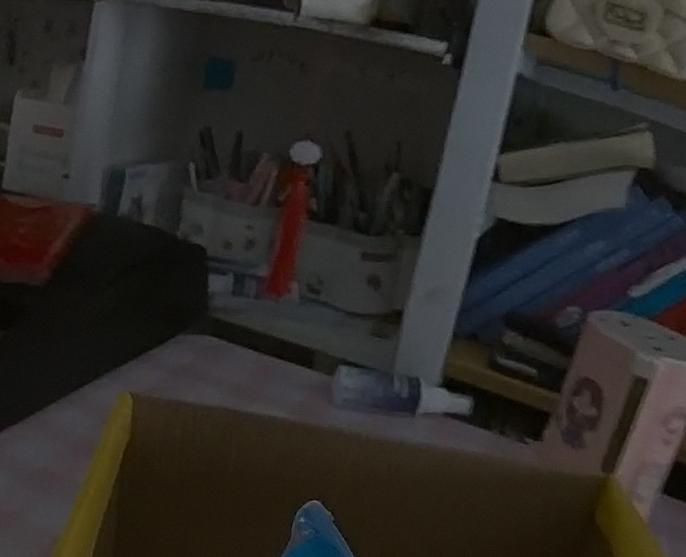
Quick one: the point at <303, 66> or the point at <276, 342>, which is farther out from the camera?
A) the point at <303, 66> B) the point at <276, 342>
A
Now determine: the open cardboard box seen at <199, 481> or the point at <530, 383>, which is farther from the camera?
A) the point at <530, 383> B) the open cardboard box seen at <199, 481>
A
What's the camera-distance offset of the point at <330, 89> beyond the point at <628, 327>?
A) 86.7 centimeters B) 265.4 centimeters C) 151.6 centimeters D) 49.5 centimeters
D
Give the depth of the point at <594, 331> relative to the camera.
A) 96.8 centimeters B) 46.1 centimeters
B
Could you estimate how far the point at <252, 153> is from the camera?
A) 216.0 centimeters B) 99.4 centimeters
B
